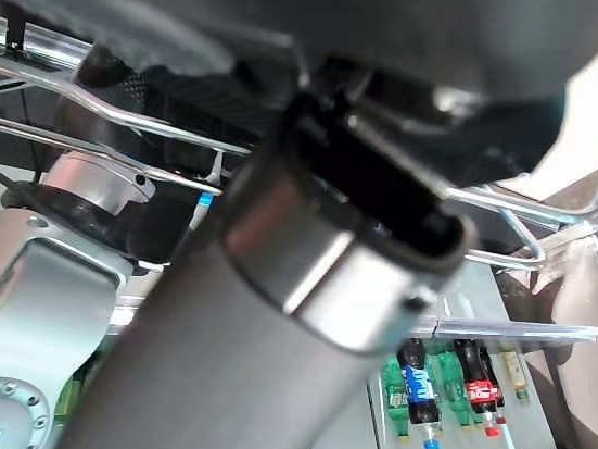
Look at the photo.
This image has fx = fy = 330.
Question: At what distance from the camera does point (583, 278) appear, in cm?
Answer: 129.5 cm.

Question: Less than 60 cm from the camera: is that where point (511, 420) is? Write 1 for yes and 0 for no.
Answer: 0

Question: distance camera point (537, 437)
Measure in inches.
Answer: 40.3 in.

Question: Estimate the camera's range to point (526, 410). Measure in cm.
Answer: 106.7 cm.

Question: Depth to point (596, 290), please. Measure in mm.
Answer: 1249 mm.

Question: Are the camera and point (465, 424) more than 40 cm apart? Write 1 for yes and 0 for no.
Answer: 1

